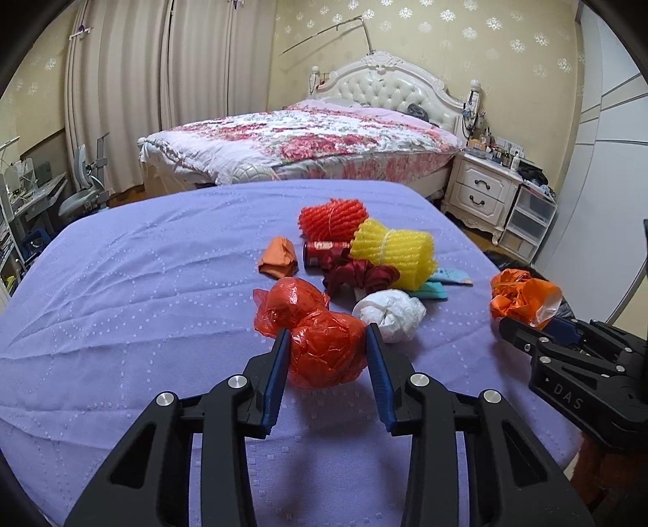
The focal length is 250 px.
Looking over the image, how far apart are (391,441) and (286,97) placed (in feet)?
11.86

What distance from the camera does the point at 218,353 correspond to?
16.3 cm

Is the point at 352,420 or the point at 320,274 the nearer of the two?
the point at 352,420

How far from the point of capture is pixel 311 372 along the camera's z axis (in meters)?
0.11

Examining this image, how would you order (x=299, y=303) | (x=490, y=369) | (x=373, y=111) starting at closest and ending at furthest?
(x=299, y=303) → (x=490, y=369) → (x=373, y=111)

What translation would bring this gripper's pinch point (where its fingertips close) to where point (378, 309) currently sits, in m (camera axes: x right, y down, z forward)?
(0.035, -0.010, 0.036)

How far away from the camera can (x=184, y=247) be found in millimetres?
260

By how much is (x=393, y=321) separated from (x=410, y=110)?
2.25m

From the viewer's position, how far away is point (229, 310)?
196 mm

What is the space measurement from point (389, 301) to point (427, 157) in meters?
1.28

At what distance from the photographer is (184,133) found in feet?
2.97

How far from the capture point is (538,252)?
1.38 meters

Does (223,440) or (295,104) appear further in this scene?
(295,104)

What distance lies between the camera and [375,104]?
198.4 centimetres

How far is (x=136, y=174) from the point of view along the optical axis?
1.91 metres

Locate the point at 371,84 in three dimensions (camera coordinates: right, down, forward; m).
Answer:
(0.430, -1.831, 1.898)

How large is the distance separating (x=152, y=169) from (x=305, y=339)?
1899mm

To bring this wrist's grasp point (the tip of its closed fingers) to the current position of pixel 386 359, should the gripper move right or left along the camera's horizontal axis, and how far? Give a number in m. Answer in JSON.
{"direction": "right", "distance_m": 0.023}

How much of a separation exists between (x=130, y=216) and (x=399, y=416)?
1.532 ft

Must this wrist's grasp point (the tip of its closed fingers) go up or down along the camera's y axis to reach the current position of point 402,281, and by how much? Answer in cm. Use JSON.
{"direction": "up", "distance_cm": 2.8}

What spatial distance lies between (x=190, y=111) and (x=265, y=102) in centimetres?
103.9

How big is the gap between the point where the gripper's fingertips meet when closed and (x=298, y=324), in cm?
1.7

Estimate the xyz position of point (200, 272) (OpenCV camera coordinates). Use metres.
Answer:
(-0.128, 0.000, 0.229)

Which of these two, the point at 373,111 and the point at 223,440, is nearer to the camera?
the point at 223,440

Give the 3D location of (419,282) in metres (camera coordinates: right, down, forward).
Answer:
(0.079, 0.008, 0.202)

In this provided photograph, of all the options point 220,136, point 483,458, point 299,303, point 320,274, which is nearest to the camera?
point 483,458

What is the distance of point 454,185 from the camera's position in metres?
1.60
